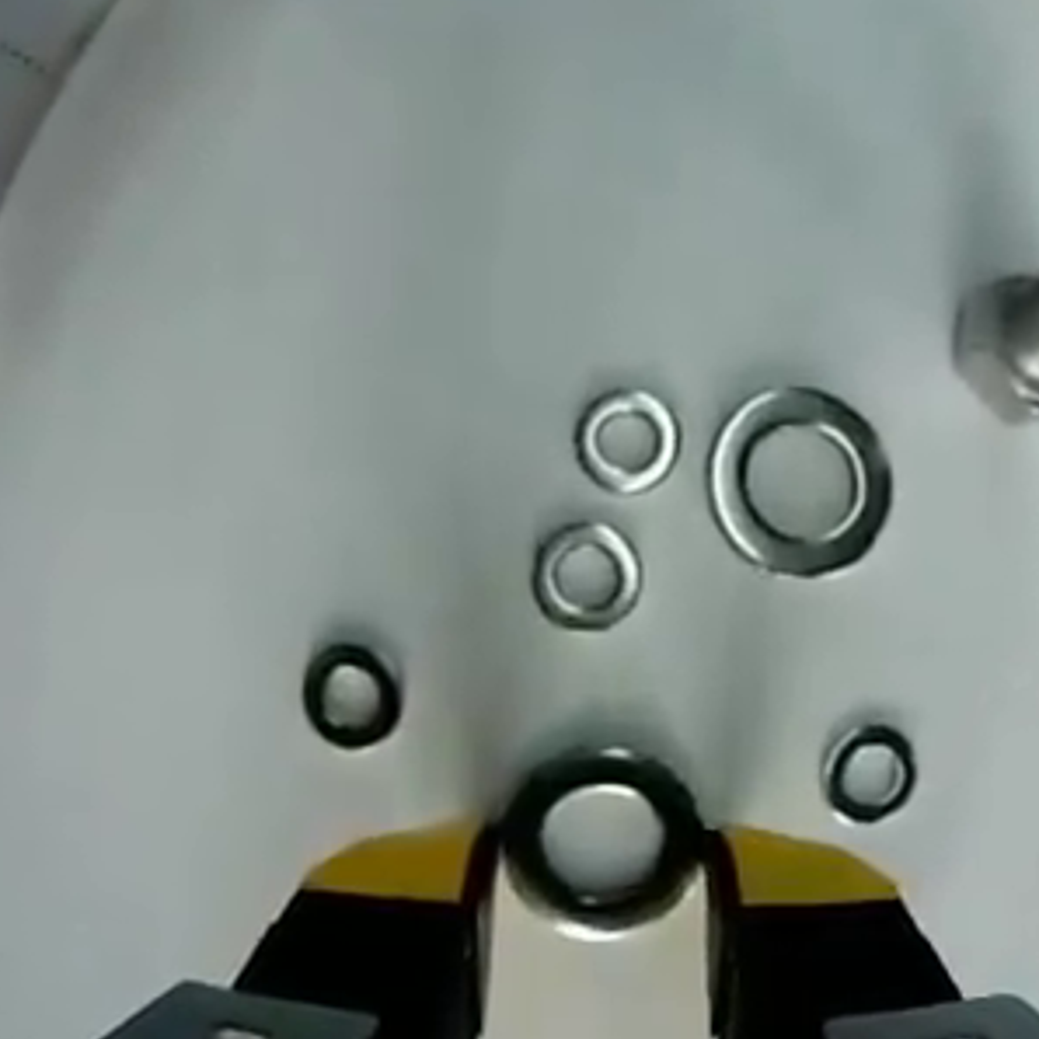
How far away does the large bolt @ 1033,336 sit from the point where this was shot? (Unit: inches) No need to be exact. ~4 inches
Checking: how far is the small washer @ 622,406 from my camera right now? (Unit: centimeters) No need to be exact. ~13 centimeters
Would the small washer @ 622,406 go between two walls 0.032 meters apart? yes
